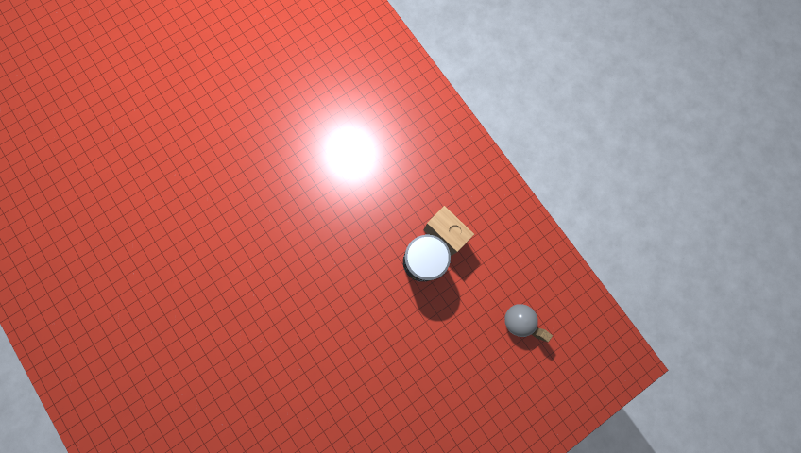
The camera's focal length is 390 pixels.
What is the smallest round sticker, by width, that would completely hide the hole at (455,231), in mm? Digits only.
22
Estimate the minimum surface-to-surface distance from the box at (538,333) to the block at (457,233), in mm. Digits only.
200
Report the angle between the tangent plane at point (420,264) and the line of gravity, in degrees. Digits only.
90
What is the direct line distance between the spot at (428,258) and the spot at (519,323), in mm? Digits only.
201
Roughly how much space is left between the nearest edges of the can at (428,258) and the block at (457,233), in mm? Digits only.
8
